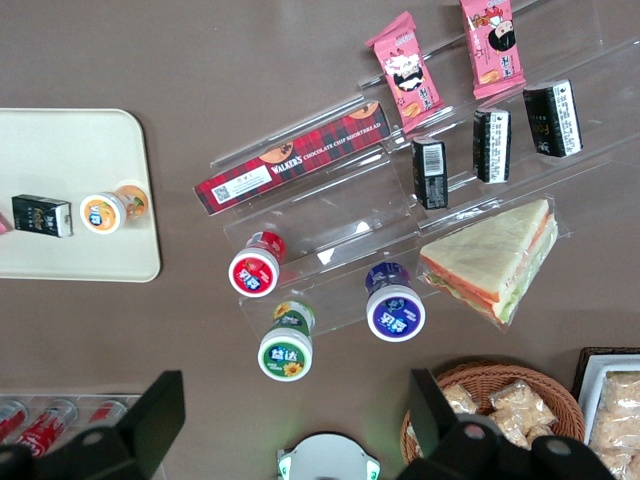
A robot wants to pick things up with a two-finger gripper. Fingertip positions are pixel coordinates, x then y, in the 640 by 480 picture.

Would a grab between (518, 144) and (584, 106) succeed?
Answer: Yes

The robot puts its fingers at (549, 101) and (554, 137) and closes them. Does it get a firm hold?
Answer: No

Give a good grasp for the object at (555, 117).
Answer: [[520, 127], [581, 111]]

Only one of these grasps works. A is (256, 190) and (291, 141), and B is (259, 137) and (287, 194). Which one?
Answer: B

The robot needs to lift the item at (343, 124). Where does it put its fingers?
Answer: [[280, 133], [303, 183]]

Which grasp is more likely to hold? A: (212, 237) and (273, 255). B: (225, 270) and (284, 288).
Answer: B

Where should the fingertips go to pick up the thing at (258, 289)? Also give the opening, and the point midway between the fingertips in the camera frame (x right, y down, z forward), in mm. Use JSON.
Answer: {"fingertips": [[230, 249], [287, 280]], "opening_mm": 76, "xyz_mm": [-77, 29, 455]}

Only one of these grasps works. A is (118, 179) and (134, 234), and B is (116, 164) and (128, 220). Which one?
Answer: A

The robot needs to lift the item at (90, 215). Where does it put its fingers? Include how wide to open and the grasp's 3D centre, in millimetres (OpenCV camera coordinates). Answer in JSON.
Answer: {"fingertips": [[100, 184], [128, 232]], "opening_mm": 75, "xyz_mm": [-293, -44, 535]}

